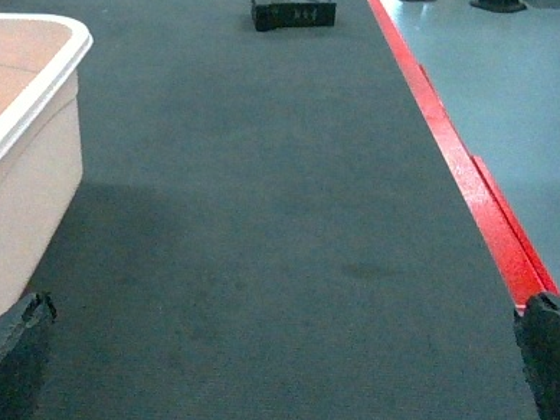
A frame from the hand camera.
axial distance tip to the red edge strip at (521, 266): 27.8 cm
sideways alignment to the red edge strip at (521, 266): 21.4 cm to the right
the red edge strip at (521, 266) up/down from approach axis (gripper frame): 21.1 cm down
